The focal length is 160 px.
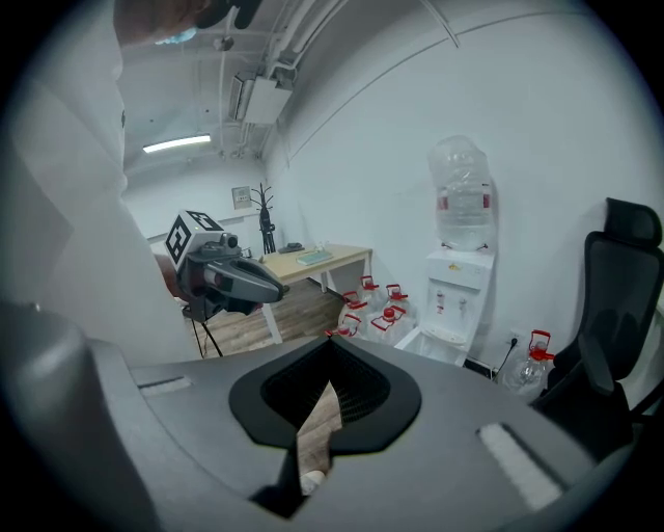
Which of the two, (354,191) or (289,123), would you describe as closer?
(354,191)

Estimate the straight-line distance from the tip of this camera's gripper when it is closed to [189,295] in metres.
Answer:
0.220

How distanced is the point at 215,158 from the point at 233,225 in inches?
75.83

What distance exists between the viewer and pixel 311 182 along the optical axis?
2013 millimetres

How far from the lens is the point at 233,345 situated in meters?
1.355

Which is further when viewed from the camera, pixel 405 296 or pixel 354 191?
pixel 354 191

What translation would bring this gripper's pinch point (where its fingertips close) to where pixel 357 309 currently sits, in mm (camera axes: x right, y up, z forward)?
(166, -251, 870)

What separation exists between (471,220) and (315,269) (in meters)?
0.952

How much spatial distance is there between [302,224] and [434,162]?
2207 mm

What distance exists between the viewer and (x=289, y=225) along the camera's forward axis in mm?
3031

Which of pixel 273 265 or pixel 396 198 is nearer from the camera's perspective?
pixel 396 198

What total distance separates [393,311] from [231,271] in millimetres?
879

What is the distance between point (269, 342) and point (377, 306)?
1.120 metres

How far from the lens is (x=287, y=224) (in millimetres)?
3147

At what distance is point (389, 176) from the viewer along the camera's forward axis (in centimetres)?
106.5

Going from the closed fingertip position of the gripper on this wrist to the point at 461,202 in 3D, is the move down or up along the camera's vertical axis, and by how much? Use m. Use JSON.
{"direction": "up", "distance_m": 0.303}

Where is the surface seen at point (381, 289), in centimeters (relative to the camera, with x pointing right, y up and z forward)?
(39.8, -22.6, 124.0)

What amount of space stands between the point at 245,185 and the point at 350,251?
396.6 cm

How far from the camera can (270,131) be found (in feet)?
9.461

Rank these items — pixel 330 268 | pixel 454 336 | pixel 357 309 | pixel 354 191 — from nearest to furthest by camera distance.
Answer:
pixel 454 336 < pixel 357 309 < pixel 330 268 < pixel 354 191

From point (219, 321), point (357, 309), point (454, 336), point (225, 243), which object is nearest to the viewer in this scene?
point (225, 243)

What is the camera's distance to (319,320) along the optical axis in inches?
66.07

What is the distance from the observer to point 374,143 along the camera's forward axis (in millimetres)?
1087

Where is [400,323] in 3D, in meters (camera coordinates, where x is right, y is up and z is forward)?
(0.402, -0.364, 0.845)

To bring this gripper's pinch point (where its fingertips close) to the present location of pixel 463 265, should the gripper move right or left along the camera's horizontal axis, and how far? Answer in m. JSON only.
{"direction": "right", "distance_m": 0.557}

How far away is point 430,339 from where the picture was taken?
0.750 m

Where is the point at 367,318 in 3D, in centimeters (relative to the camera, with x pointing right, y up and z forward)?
(21.2, -34.1, 90.1)
